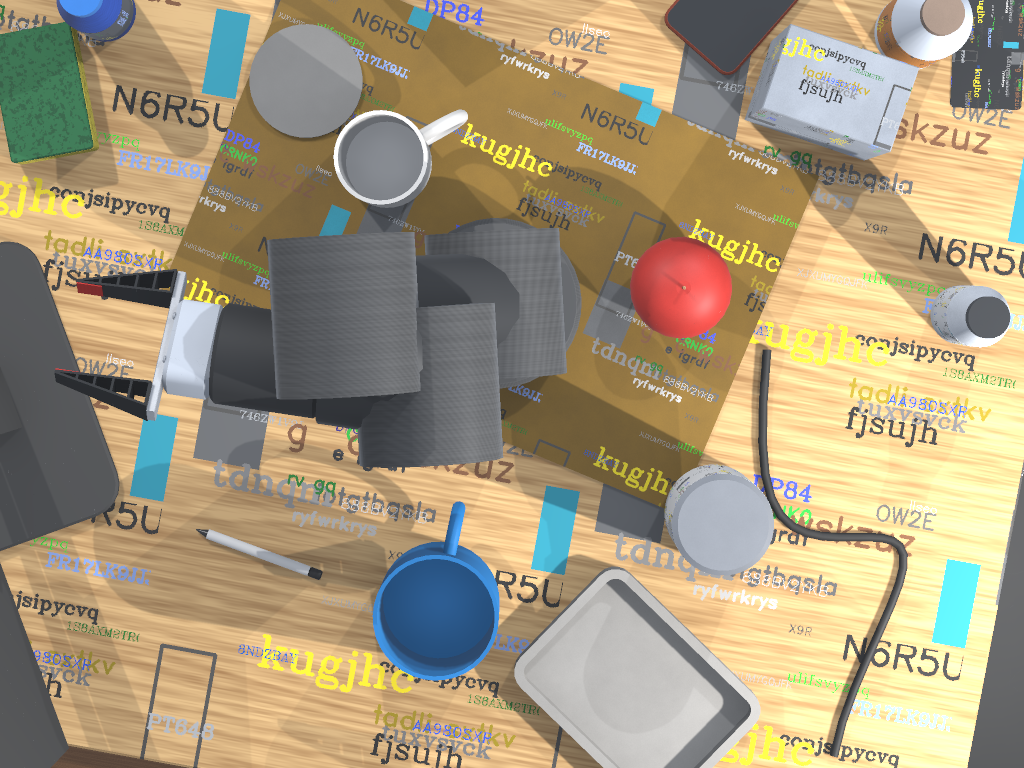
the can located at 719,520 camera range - 6.9 ft
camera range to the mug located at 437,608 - 7.2 ft
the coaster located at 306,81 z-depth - 7.2 ft
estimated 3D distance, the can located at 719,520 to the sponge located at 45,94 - 1.9 ft
